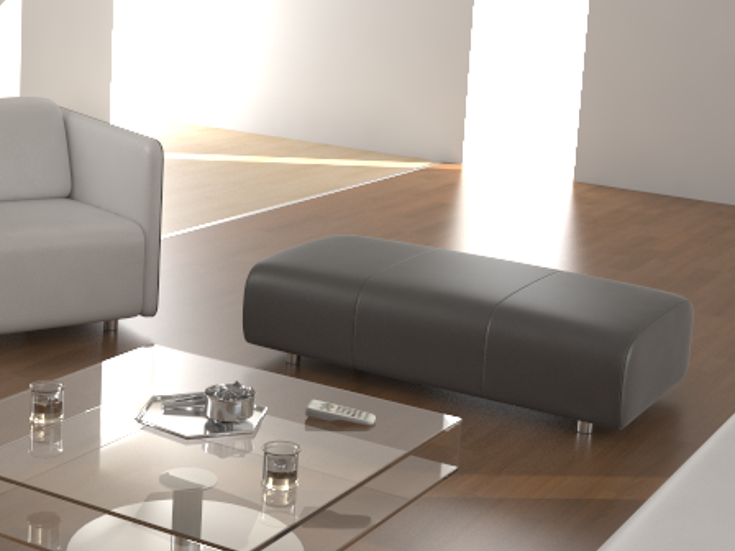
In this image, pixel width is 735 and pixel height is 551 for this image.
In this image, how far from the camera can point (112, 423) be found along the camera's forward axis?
10.7 feet

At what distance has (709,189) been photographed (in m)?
7.96

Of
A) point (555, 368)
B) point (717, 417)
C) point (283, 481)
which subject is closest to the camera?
point (283, 481)

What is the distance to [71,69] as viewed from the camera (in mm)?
8587

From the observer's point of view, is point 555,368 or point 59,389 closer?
point 59,389

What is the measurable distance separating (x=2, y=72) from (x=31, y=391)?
522cm

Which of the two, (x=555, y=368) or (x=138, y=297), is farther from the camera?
(x=138, y=297)

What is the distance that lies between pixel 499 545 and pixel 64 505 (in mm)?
1033

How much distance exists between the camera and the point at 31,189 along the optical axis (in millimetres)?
5152

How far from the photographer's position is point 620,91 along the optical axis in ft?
26.5

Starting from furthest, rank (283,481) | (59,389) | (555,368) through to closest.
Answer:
(555,368), (59,389), (283,481)

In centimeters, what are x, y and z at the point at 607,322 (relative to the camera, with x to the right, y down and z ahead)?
(68, 13, 418)

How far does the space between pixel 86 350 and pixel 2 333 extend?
0.27 meters

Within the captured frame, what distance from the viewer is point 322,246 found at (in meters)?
4.84

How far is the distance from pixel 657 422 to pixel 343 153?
465 centimetres

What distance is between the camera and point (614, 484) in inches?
153

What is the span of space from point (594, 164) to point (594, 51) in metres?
0.64

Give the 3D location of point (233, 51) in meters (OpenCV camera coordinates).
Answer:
(-0.86, -1.44, 9.29)

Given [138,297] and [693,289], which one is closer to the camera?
[138,297]

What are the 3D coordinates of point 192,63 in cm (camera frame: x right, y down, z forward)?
(-115, -139, 946)

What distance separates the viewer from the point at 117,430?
3207 mm

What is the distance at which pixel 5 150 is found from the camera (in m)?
5.10

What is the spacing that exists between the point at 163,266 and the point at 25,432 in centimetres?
270
